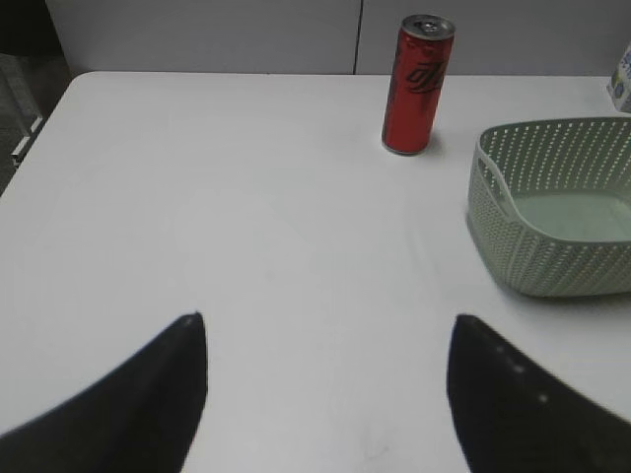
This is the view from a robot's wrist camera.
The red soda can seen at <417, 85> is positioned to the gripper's right.
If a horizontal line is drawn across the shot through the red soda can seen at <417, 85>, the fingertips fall below it.
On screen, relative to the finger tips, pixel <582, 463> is lower.
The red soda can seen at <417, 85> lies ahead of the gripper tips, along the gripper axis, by 41.6 centimetres.
